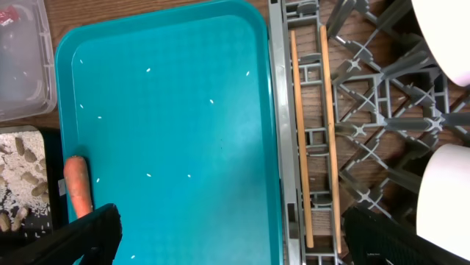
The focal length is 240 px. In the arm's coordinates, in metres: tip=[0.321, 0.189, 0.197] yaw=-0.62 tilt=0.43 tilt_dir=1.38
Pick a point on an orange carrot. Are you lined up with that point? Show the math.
Orange carrot: pixel (76, 171)
Going straight down, the gripper lands at: (264, 153)
Offset right in the image ≈ -0.255 m
Offset up in the image ≈ -0.031 m
Image right, in the arm's axes = (cos(yaw), sin(yaw)) = (cos(-0.62), sin(-0.62)) = (0.814, -0.581)
Image up, in the arm's axes = (-sin(yaw), cos(yaw)) = (0.581, 0.814)
Move = offset right × image right + offset up × image up = -0.255 × (0.814, -0.581) + (-0.031) × (0.581, 0.814) = (-0.226, 0.123) m
Target = tip + move = (0.321, 0.189) + (-0.226, 0.123) = (0.095, 0.312) m
Distance to move = √((-0.226)² + 0.123²) = 0.257 m
Lined up (within 0.02 m)? 0.257 ≥ 0.02, so no
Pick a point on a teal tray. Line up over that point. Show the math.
Teal tray: pixel (167, 104)
Going straight down, the gripper lands at: (264, 153)
Offset right in the image ≈ -0.129 m
Offset up in the image ≈ 0.062 m
Image right, in the arm's axes = (cos(yaw), sin(yaw)) = (cos(-0.62), sin(-0.62)) = (0.814, -0.581)
Image up, in the arm's axes = (-sin(yaw), cos(yaw)) = (0.581, 0.814)
Move = offset right × image right + offset up × image up = -0.129 × (0.814, -0.581) + 0.062 × (0.581, 0.814) = (-0.069, 0.125) m
Target = tip + move = (0.321, 0.189) + (-0.069, 0.125) = (0.252, 0.314) m
Distance to move = √((-0.069)² + 0.125²) = 0.143 m
Lined up before the move (within 0.02 m)? 0.143 ≥ 0.02, so no
